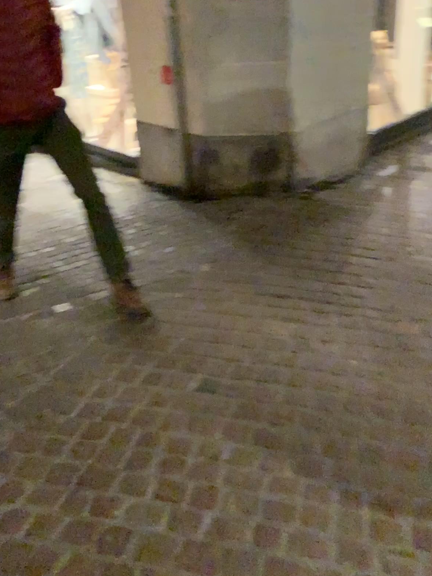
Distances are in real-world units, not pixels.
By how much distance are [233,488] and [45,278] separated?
1862 millimetres

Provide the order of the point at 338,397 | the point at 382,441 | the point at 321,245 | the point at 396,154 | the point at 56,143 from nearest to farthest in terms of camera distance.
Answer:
the point at 382,441 < the point at 338,397 < the point at 56,143 < the point at 321,245 < the point at 396,154

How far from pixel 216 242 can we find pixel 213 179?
36.3 inches

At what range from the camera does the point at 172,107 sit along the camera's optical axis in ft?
13.9

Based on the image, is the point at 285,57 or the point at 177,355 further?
the point at 285,57

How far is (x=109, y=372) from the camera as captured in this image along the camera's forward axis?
2.25 meters

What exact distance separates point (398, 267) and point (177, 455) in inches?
65.7

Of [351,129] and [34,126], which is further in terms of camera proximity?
[351,129]

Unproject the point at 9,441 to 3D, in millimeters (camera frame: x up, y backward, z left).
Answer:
(-510, -1918, 686)

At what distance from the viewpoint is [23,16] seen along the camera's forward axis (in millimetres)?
2267

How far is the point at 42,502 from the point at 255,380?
0.86 meters

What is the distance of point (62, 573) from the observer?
1446 mm

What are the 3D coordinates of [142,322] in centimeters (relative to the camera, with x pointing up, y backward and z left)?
(-16, -259, 33)

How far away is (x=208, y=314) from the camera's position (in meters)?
2.62

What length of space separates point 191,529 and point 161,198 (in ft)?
10.2

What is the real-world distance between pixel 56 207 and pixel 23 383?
2.57 m

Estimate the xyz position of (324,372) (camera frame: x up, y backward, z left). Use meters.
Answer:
(-0.32, -2.19, -0.41)

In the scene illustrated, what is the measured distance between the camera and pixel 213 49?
373 cm

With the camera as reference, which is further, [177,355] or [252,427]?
[177,355]

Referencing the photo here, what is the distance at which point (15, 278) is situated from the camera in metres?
3.16

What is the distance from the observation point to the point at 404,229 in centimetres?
343

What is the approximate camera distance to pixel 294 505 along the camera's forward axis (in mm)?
1630

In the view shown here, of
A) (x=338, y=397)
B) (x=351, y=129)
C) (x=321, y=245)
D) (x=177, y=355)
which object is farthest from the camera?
(x=351, y=129)
